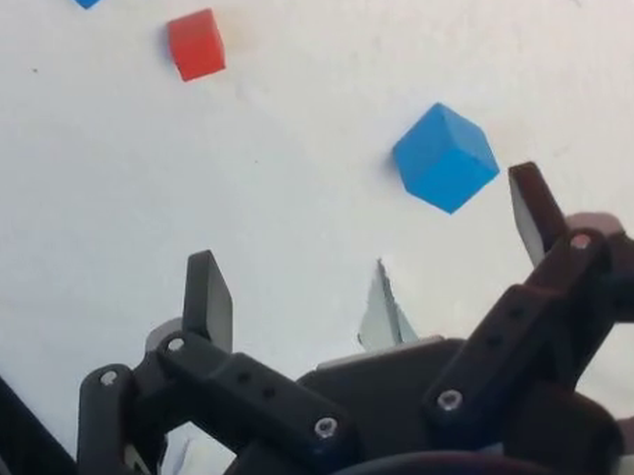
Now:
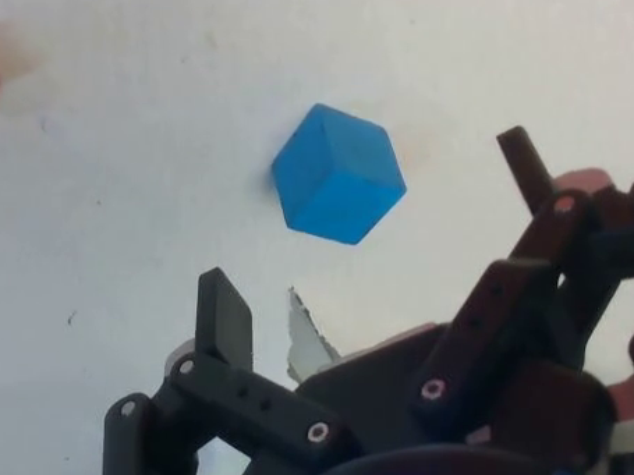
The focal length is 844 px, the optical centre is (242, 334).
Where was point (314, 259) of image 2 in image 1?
[403, 235]
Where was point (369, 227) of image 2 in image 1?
[465, 200]
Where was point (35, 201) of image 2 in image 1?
[212, 154]
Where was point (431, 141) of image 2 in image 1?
[513, 145]
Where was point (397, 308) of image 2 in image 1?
[456, 290]
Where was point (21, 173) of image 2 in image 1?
[210, 129]
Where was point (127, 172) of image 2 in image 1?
[286, 138]
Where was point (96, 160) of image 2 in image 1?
[267, 126]
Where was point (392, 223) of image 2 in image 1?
[469, 211]
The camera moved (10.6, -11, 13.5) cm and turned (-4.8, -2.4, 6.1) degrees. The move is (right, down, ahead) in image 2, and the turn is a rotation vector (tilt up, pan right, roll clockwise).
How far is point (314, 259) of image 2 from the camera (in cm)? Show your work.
In image 1: (403, 235)
Lens distortion: small
With the camera's turn undone = (403, 235) rotated by (4.8, 2.4, -6.1) degrees = (427, 142)
Disparity in y = 142 - 259 = -117 px
Pixels from centre = 142 - 334 = -192 px
Depth = (focal length · move down - pixels from centre · move ahead) / disparity = (844 · (-11) - (-192) · 13.5) / (-117) = (-9284 - (-2592)) / (-117) = -6692 / (-117) = 57.2 cm
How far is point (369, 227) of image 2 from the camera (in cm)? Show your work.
In image 1: (465, 200)
Lens distortion: small
With the camera's turn undone = (465, 200) rotated by (4.8, 2.4, -6.1) degrees = (488, 99)
Disparity in y = 99 - 227 = -128 px
Pixels from centre = 99 - 334 = -235 px
Depth = (focal length · move down - pixels from centre · move ahead) / disparity = (844 · (-11) - (-235) · 13.5) / (-128) = (-9284 - (-3172.5)) / (-128) = -6111.5 / (-128) = 47.7 cm
